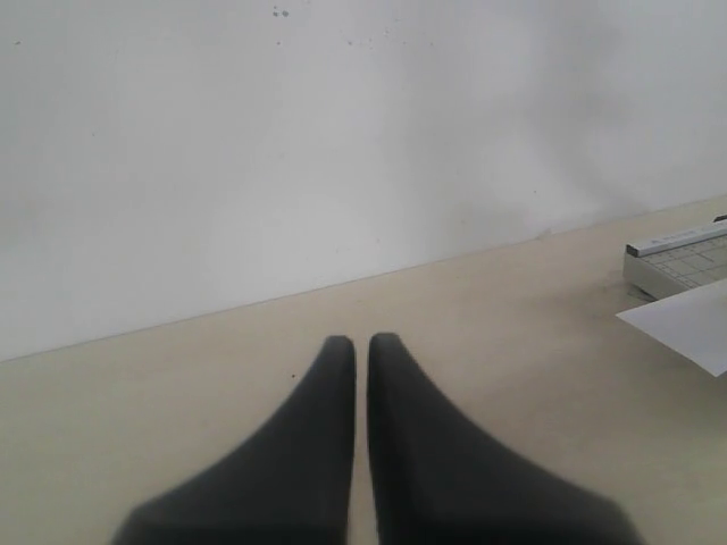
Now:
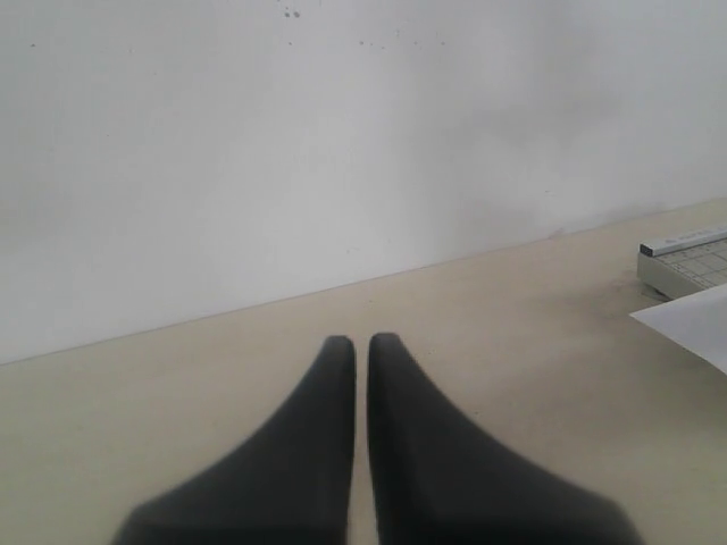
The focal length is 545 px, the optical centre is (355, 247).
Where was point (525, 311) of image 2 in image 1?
[514, 311]
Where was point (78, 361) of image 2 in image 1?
[66, 362]
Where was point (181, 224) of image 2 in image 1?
[170, 224]
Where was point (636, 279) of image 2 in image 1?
[622, 280]
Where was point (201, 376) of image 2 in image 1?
[191, 377]
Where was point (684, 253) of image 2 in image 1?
[670, 254]
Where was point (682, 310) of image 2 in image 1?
[668, 310]
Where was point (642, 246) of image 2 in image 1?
[628, 247]
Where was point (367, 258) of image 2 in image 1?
[357, 258]
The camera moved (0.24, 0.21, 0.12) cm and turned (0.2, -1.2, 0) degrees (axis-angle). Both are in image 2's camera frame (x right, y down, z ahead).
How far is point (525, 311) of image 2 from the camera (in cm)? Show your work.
In image 1: (514, 311)
Lens distortion: small
With the camera's turn undone = (514, 311) rotated by (-0.2, 1.2, 0) degrees = (527, 313)
Disparity in x = 527 - 525 = 2 px, too small to triangulate
Depth by eye: about 57.8 cm
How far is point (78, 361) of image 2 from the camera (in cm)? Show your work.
In image 1: (66, 362)
Lens distortion: small
With the camera's turn undone = (66, 362) rotated by (-0.2, 1.2, 0) degrees = (80, 363)
Disparity in x = 80 - 78 = 2 px, too small to triangulate
Depth by eye: about 62.4 cm
